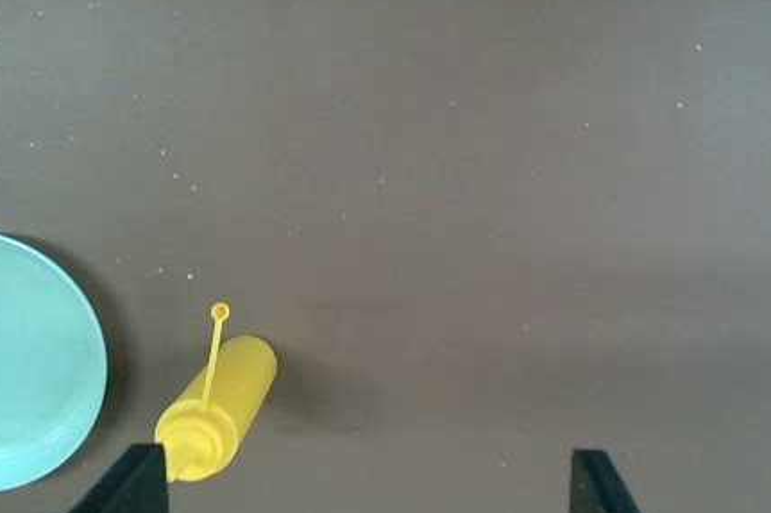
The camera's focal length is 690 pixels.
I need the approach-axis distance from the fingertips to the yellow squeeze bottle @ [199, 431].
Around 22.5 centimetres.

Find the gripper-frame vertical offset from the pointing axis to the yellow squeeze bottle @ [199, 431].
Down: 9.3 centimetres.

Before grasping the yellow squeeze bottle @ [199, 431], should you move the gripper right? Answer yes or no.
No.

